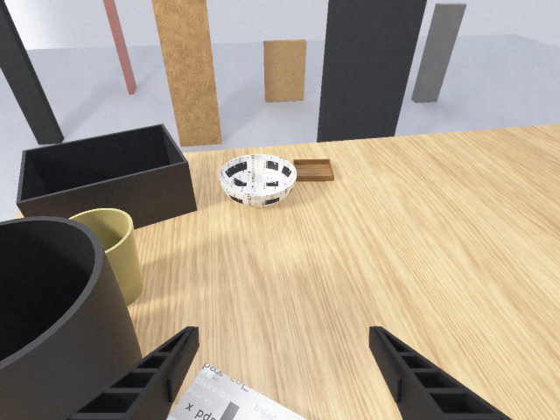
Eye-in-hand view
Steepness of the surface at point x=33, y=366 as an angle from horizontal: 89°
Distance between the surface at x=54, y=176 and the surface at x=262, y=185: 31.0 cm
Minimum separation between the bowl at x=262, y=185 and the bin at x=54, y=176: 4.0 cm
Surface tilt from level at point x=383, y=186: 0°
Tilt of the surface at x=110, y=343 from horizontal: 88°
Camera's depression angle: 38°
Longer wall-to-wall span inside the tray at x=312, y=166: 6.2 cm
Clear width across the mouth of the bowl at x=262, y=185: 11.5 cm
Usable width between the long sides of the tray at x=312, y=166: 5.0 cm
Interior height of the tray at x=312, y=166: 1.0 cm
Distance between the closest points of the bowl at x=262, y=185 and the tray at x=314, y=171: 1.5 cm
